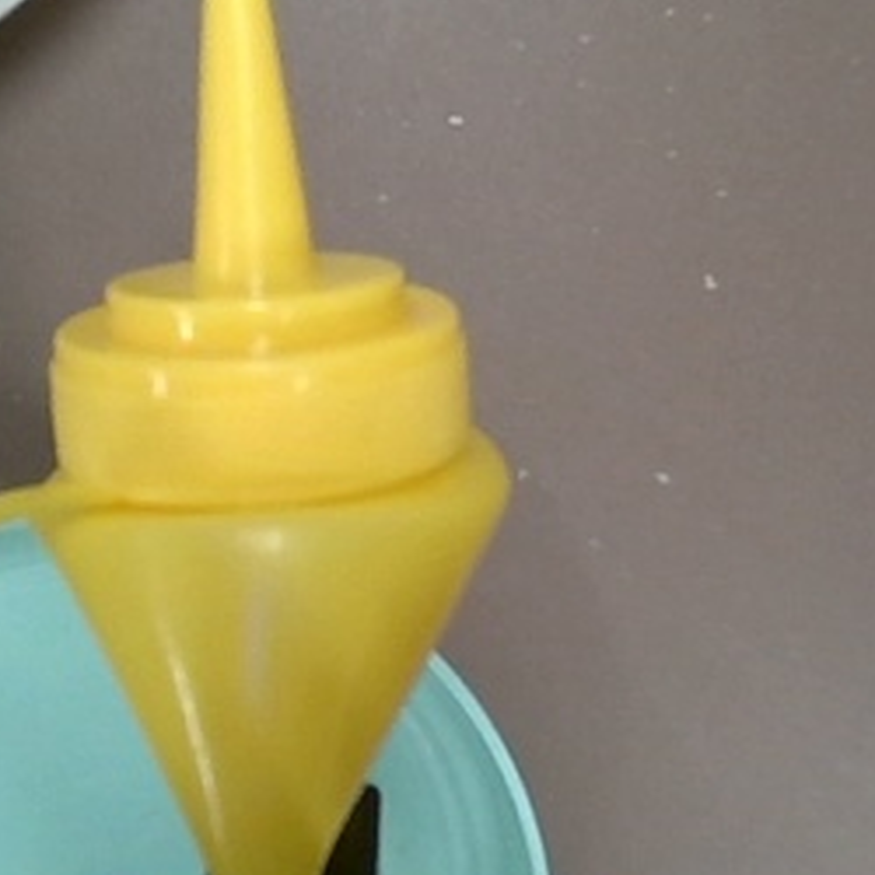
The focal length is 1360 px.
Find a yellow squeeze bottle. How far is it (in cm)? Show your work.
Location: (278, 463)
Edges: (97, 629), (503, 508)
Size in pixels = √((503 − 97)² + (629 − 508)²) = 424 px
Physical size ≈ 3.9 cm
Depth = focal length × physical size ÷ size in pixels = 1360 × 3.9 ÷ 424 = 12.5 cm
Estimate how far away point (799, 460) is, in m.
0.32
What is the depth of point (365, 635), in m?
0.12
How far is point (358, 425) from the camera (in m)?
0.12
